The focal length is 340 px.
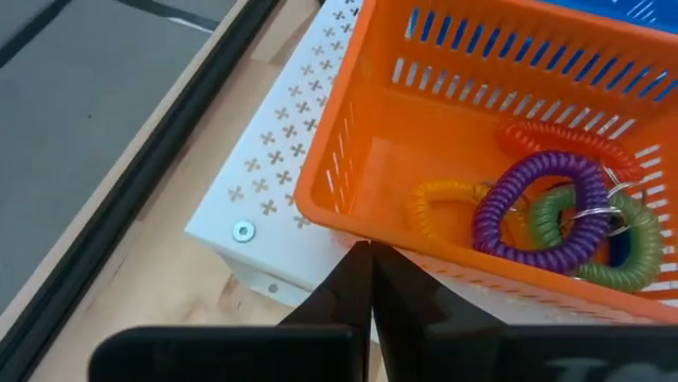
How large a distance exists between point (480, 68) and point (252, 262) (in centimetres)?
14.0

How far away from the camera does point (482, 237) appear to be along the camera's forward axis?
0.474ft

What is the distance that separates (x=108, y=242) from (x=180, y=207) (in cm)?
5.9

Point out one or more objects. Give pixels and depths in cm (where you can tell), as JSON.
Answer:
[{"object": "white stand", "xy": [278, 229], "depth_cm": 14.7}, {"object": "orange basket", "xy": [360, 181]}]

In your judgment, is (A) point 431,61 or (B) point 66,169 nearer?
(A) point 431,61

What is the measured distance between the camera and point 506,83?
169 millimetres

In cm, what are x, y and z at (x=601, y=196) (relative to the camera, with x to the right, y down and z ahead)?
(11.1, 0.1, 14.4)

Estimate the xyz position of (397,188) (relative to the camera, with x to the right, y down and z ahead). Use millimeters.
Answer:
(28, -3, 172)

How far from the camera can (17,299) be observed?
24.7 centimetres

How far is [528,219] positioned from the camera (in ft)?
0.52

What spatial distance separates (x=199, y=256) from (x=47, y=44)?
5.715 feet

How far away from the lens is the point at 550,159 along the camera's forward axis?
15.4 cm

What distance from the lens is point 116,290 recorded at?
0.860ft

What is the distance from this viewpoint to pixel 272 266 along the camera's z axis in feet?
0.46

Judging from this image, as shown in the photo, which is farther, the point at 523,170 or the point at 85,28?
the point at 85,28

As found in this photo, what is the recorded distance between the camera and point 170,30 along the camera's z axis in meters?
1.50

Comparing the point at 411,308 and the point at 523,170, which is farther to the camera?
the point at 523,170

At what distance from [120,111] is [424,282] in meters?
1.54
